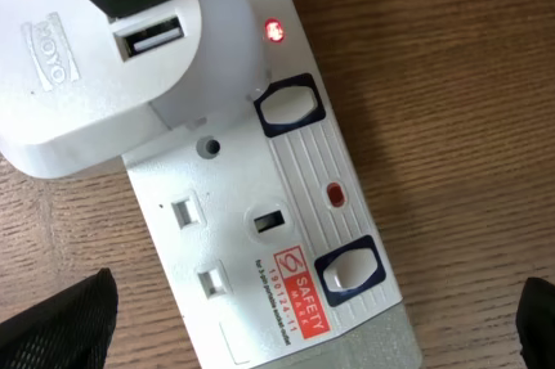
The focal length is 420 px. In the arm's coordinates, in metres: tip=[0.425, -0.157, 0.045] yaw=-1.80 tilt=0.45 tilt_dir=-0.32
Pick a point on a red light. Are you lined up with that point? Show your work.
Red light: at (274, 31)
Going straight down, the gripper lands at: (313, 262)
Offset right in the image ≈ -0.012 m
Offset up in the image ≈ 0.068 m
Image right, in the arm's axes = (cos(yaw), sin(yaw)) = (cos(-1.80), sin(-1.80)) = (-0.227, -0.974)
Image up, in the arm's axes = (-sin(yaw), cos(yaw)) = (0.974, -0.227)
Move = offset right × image right + offset up × image up = -0.012 × (-0.227, -0.974) + 0.068 × (0.974, -0.227) = (0.069, -0.004) m
New position = tip + move = (0.425, -0.157) + (0.069, -0.004) = (0.494, -0.161) m
Distance to move = √(0.069² + (-0.004)²) = 0.069 m
Lined up (within 0.02 m)? 0.069 ≥ 0.02, so no
